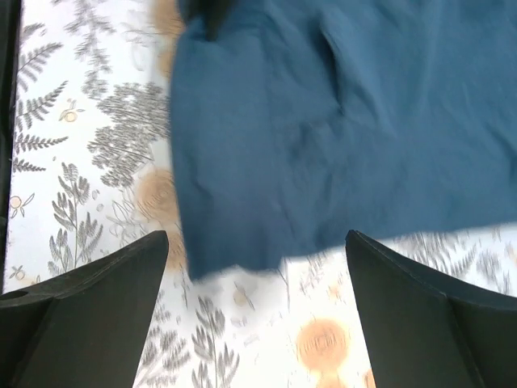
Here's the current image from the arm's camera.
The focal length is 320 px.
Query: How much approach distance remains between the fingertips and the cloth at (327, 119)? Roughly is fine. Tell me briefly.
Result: 14cm ahead.
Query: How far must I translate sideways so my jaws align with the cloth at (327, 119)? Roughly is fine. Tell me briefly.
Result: Something like 6cm right.
